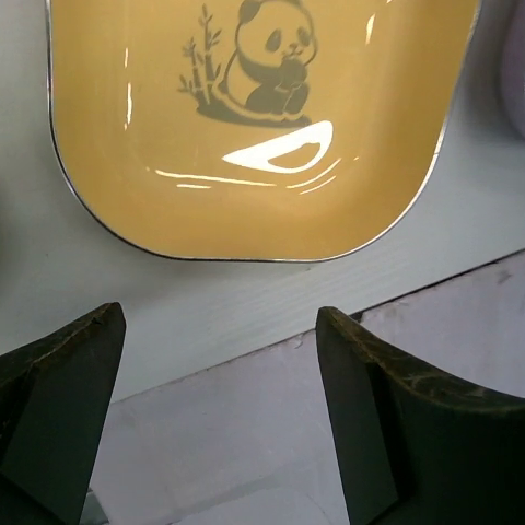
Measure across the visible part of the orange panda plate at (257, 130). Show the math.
Actual size ~ 14.2 cm
Edges: (53, 130), (442, 130)
Apparent size = 442 - 53 = 389 px
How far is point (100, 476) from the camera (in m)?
0.24
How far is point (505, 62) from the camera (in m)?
0.19
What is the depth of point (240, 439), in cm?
25.5
